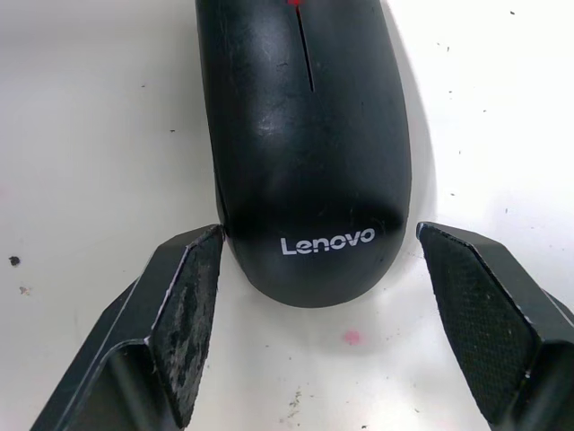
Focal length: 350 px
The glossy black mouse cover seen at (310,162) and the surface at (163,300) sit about 2 in from each other.
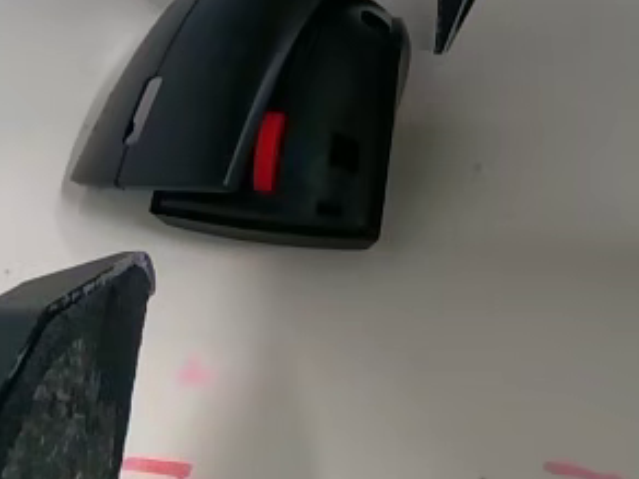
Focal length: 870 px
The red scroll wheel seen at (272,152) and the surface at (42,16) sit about 5 in from each other.
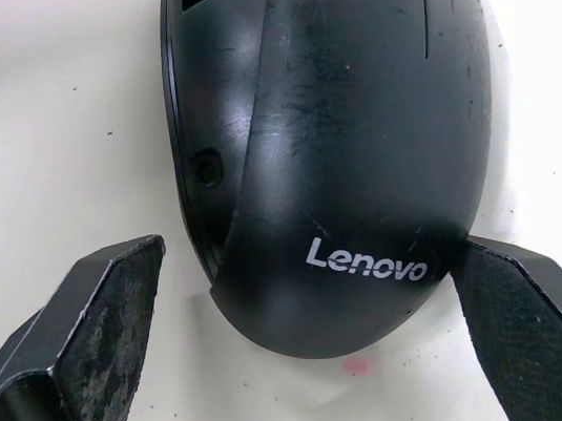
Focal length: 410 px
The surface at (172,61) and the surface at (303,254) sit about 2 in from each other.
